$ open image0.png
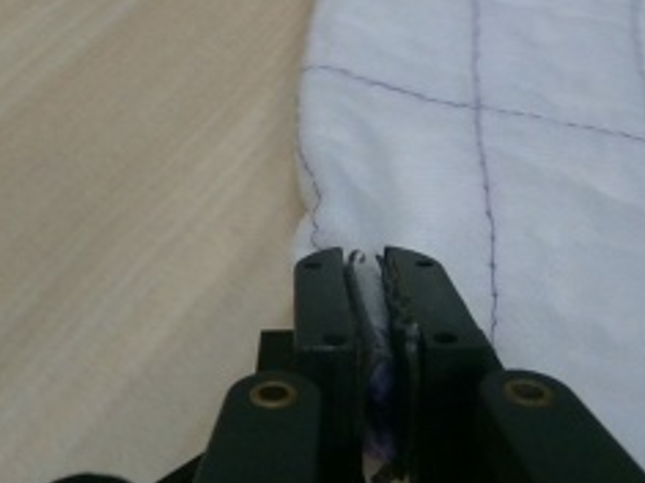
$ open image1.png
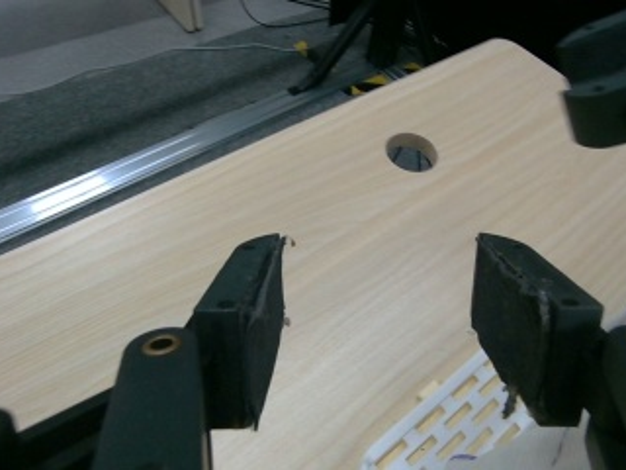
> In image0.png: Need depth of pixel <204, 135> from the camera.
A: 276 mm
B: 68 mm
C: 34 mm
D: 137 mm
D
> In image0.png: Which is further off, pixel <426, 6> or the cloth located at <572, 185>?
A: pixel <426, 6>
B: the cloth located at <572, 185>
A
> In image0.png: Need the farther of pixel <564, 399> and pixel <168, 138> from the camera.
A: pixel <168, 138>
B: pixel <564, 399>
A
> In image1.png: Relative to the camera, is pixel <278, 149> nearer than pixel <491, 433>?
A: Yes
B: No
B
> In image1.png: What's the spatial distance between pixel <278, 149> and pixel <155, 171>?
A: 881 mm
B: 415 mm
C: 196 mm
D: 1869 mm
A
